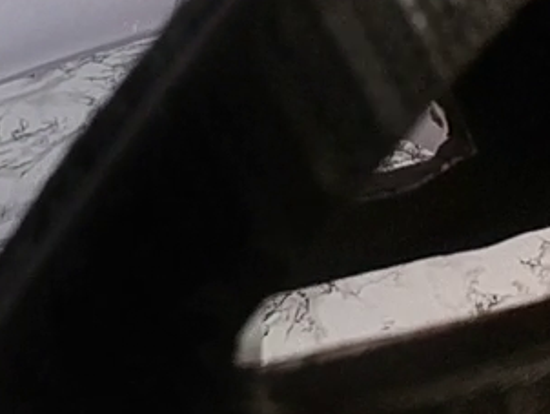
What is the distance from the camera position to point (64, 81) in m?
0.599

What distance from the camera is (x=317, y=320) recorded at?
41.0 centimetres

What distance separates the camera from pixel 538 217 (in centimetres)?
9.5

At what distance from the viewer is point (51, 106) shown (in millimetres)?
556

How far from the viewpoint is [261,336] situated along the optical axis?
0.387 meters

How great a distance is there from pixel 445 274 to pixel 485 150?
1.328 feet

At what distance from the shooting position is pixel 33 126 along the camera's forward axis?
20.58 inches

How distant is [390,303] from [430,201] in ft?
1.183

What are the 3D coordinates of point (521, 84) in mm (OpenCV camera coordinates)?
(37, -18, 87)

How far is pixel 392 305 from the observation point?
17.16 inches

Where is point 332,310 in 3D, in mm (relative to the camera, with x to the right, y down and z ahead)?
(40, 71, 419)

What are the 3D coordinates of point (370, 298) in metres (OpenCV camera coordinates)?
(0.069, 0.065, 0.437)

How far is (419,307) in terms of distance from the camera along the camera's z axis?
1.444ft

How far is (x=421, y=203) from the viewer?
0.088 m
